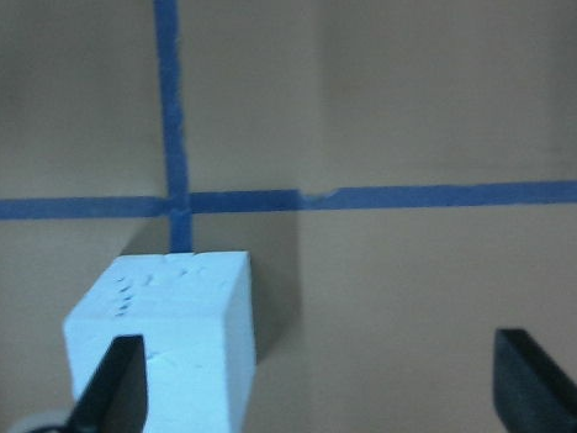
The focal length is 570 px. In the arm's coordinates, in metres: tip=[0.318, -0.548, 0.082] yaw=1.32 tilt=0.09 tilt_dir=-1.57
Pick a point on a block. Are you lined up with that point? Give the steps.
Block: pixel (188, 302)
Going straight down, the gripper lands at: (319, 238)
Error right in the image ≈ -0.049 m
Error up in the image ≈ -0.010 m
Image right, in the arm's axes = (cos(yaw), sin(yaw)) = (cos(1.32), sin(1.32)) = (0.248, 0.969)
Image up, in the arm's axes = (-sin(yaw), cos(yaw)) = (-0.969, 0.248)
Move = error right × image right + error up × image up = -0.049 × (0.248, 0.969) + (-0.010) × (-0.969, 0.248) = (-0.002, -0.050) m
Goal = tip + move = (0.318, -0.548) + (-0.002, -0.050) = (0.316, -0.598) m
Distance to move = √((-0.002)² + (-0.050)²) = 0.050 m
Lined up (within 0.02 m)? 0.050 ≥ 0.02, so no
